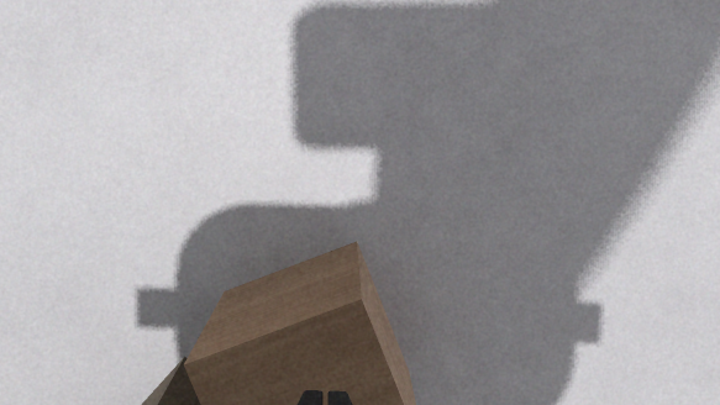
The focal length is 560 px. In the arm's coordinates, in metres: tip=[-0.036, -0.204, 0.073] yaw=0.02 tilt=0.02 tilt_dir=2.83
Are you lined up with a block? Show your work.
Block: pixel (301, 351)
Going straight down, the gripper lands at: (326, 375)
Offset right in the picture: about -0.006 m
Offset up in the picture: about 0.005 m
Picture right, in the arm's axes = (cos(yaw), sin(yaw)) = (cos(0.02), sin(0.02)) = (1.000, 0.020)
Picture up, in the arm's axes = (-sin(yaw), cos(yaw)) = (-0.020, 1.000)
Move = offset right * picture right + offset up * picture up = -0.006 * (1.000, 0.020) + 0.005 * (-0.020, 1.000) = (-0.006, 0.005) m
New position = tip + move = (-0.036, -0.204) + (-0.006, 0.005) = (-0.042, -0.199) m
Length of the move = sqrt((-0.006)^2 + 0.005^2) = 0.008 m
Lined up (within 0.02 m)? 0.008 < 0.02, so yes
